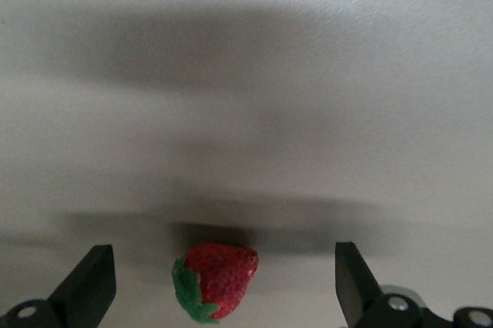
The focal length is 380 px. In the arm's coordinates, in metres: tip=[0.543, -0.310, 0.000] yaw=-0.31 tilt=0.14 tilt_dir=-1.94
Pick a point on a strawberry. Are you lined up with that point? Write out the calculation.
Strawberry: pixel (212, 277)
Where the gripper would land: (225, 250)
Offset right in the image ≈ -0.004 m
Offset up in the image ≈ -0.006 m
Image right, in the arm's axes = (cos(yaw), sin(yaw)) = (cos(-0.31), sin(-0.31)) = (0.952, -0.305)
Image up, in the arm's axes = (-sin(yaw), cos(yaw)) = (0.305, 0.952)
Move = offset right × image right + offset up × image up = -0.004 × (0.952, -0.305) + (-0.006) × (0.305, 0.952) = (-0.006, -0.004) m
New position = tip + move = (0.543, -0.310) + (-0.006, -0.004) = (0.537, -0.314) m
Length of the move = √((-0.006)² + (-0.004)²) = 0.007 m
Lined up (within 0.02 m)? 0.007 < 0.02, so yes
